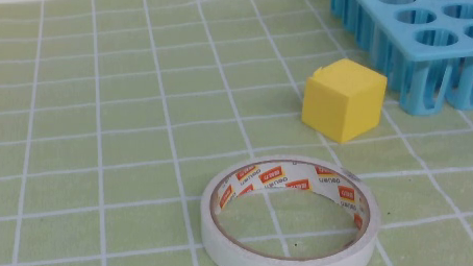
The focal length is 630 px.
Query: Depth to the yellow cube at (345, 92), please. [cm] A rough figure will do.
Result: 40
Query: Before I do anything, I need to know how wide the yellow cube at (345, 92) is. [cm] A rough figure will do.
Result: 5
